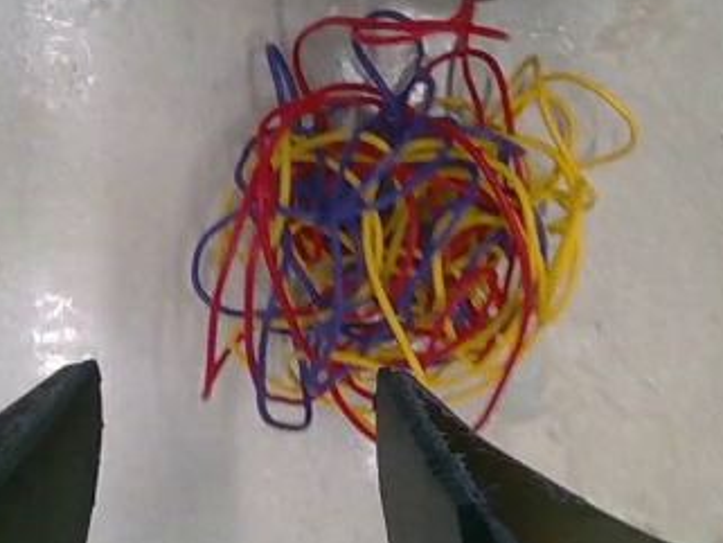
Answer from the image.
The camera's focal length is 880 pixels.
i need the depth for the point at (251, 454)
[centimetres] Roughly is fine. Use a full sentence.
The point at (251, 454) has a depth from the camera of 24 cm.
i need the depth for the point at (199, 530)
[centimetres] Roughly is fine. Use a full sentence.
The point at (199, 530) has a depth from the camera of 24 cm.
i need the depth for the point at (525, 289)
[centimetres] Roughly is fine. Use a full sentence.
The point at (525, 289) has a depth from the camera of 22 cm.
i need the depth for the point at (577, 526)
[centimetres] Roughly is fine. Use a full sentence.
The point at (577, 526) has a depth from the camera of 9 cm.
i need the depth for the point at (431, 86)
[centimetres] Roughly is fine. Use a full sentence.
The point at (431, 86) has a depth from the camera of 23 cm.
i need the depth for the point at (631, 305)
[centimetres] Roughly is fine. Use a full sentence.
The point at (631, 305) has a depth from the camera of 25 cm.
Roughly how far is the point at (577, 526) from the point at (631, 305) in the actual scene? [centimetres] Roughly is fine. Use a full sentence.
As the crow flies, the point at (577, 526) to the point at (631, 305) is 18 cm.
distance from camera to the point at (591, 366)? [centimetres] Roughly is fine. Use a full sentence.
Looking through the camera, the point at (591, 366) is about 25 cm away.
